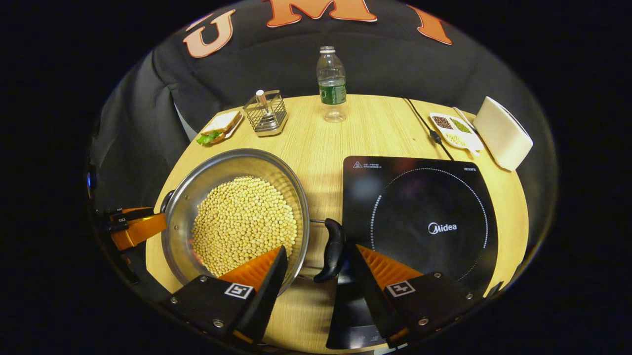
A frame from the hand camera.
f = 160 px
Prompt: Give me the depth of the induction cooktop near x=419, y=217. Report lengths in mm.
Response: 167 mm.

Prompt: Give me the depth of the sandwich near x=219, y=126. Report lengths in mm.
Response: 396 mm.

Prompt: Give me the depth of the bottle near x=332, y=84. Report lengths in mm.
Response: 283 mm.

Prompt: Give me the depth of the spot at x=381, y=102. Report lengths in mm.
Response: 420 mm.

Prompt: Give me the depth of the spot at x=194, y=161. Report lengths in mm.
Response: 400 mm.

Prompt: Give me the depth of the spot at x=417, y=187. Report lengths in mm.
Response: 189 mm.

